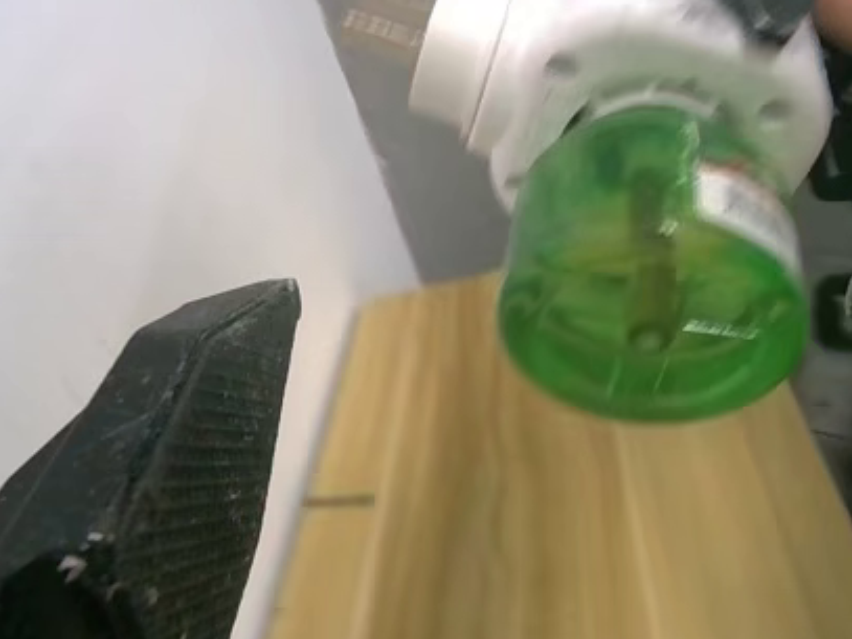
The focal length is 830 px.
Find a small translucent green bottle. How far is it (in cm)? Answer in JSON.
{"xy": [649, 296], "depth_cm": 13.3}
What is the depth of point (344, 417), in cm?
55.5
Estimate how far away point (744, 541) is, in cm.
40.9
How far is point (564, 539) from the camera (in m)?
0.436
